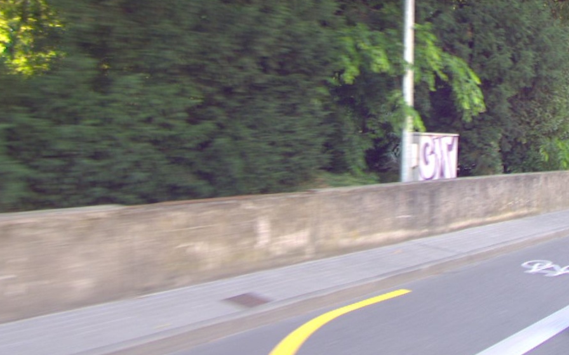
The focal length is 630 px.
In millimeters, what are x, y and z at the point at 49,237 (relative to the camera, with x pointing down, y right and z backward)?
(455, -1856, -5068)

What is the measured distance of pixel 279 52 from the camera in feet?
28.3

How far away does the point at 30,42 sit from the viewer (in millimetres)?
7825

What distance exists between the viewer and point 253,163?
28.2 ft

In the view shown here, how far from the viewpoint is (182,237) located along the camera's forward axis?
19.7 feet

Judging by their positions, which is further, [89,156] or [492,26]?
[492,26]

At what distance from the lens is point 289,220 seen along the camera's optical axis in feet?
23.2

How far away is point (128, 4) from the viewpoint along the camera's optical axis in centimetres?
747

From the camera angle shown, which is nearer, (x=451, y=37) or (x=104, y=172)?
(x=104, y=172)

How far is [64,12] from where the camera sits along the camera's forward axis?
6737 mm

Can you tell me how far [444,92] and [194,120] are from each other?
643 centimetres

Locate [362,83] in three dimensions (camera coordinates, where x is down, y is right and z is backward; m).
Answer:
(-1.56, 1.35, -10.82)

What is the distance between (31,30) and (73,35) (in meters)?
0.81

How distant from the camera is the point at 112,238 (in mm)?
5450

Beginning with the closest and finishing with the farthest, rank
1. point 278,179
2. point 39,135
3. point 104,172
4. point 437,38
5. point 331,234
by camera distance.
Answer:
point 39,135
point 104,172
point 331,234
point 278,179
point 437,38

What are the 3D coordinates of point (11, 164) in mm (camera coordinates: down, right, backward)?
(-134, -2794, -6522)

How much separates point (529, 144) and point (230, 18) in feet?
32.7

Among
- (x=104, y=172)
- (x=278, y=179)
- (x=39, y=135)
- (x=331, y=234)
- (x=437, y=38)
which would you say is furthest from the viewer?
(x=437, y=38)

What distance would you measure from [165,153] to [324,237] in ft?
7.59

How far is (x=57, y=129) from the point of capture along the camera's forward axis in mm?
6588

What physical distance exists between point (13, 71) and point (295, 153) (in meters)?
3.97

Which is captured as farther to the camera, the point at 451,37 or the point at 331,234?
the point at 451,37

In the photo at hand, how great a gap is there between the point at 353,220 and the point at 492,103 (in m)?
5.74
